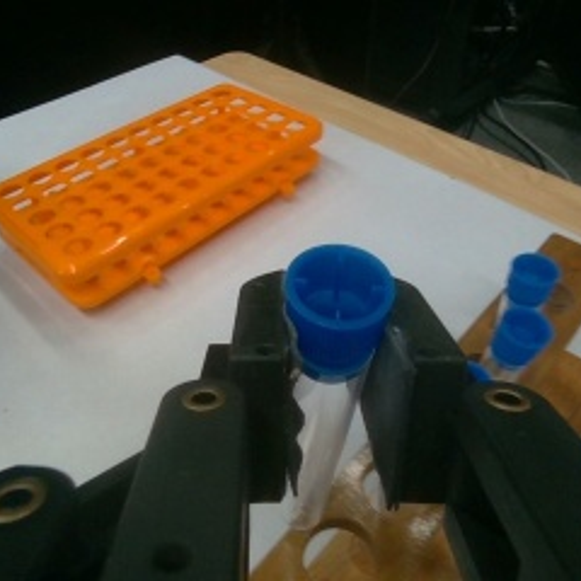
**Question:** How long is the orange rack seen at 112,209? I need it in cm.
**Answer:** 24.1 centimetres

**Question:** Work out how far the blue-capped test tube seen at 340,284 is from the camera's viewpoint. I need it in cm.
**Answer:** 9.4 centimetres

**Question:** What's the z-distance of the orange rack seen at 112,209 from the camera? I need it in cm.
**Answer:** 35.2 centimetres

